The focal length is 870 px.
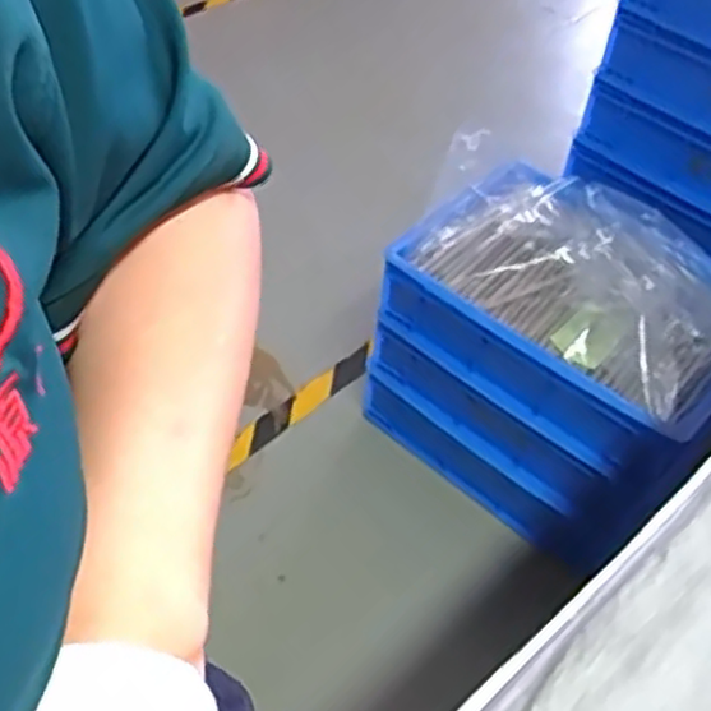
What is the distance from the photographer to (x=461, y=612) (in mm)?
1282

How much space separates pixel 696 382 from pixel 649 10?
463 mm

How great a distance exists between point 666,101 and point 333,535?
79.8cm

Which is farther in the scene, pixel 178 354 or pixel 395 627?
pixel 395 627

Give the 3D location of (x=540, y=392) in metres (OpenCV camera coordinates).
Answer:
(0.207, 0.040, 0.991)

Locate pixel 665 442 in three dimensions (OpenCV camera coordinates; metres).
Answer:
(0.308, 0.085, 0.888)

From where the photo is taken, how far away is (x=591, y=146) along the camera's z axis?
1.260m

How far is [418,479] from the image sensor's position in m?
1.337

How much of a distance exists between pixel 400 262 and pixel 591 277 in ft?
0.744

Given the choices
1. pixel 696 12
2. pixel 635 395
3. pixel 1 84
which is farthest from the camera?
pixel 696 12

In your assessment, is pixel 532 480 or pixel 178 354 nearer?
pixel 178 354

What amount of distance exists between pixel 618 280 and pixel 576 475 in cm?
23.0

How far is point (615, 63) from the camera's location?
1.154 meters

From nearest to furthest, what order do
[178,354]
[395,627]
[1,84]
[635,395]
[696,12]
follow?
1. [1,84]
2. [178,354]
3. [635,395]
4. [696,12]
5. [395,627]

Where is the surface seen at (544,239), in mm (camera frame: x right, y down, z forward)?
(231, -144, 1073)

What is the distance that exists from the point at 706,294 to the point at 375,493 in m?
0.584

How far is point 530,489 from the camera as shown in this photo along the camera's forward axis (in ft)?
3.609

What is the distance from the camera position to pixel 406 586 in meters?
1.341

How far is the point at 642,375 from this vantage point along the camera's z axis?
0.927m

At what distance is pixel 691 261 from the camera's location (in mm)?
1057

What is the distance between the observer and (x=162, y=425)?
265mm

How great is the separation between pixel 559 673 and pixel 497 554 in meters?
1.007

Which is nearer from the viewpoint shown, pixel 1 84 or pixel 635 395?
pixel 1 84
